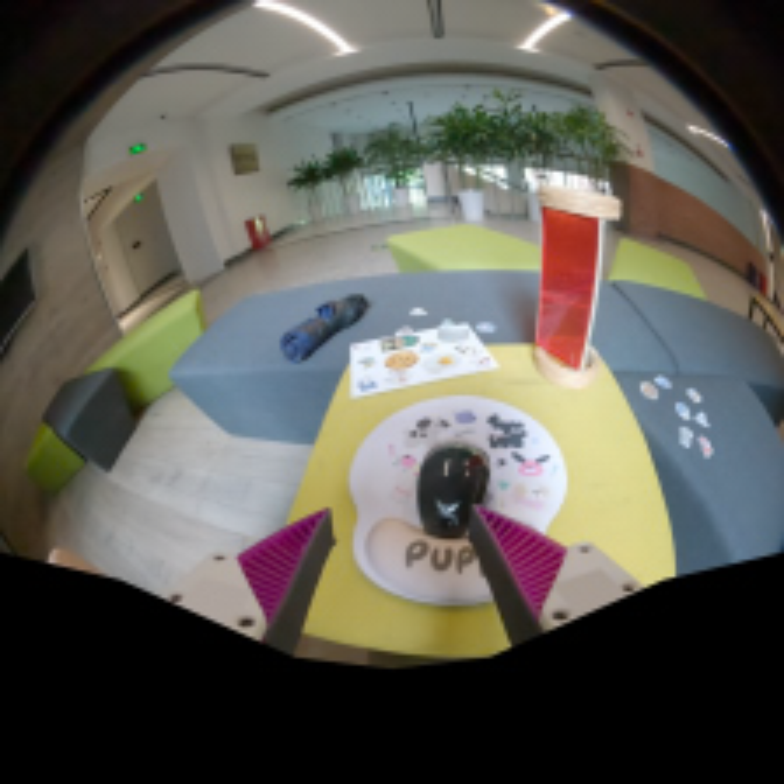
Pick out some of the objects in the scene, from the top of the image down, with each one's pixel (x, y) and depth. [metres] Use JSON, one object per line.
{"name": "green potted plant", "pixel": [393, 152], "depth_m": 4.457}
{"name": "green potted plant", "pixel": [344, 162], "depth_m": 4.700}
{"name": "green potted plant", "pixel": [306, 176], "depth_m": 4.945}
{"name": "red trash bin", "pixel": [257, 225], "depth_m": 4.265}
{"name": "green bench", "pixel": [470, 246], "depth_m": 1.048}
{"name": "blue folded umbrella", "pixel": [306, 337], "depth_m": 0.595}
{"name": "black computer mouse", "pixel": [453, 474], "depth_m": 0.253}

